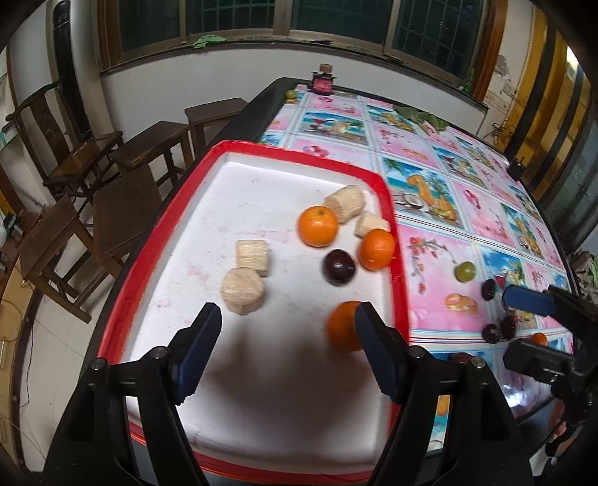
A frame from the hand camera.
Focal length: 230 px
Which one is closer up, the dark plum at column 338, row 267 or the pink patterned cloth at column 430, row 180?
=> The dark plum, it seems.
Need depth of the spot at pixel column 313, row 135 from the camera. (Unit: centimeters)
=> That's 36.2 centimeters.
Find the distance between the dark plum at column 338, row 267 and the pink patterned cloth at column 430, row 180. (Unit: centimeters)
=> That's roughly 27.6 centimeters.
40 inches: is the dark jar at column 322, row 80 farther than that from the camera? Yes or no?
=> no
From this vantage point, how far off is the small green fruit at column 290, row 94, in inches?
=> About 18.4 inches.
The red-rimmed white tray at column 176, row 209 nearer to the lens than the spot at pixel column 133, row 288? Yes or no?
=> no
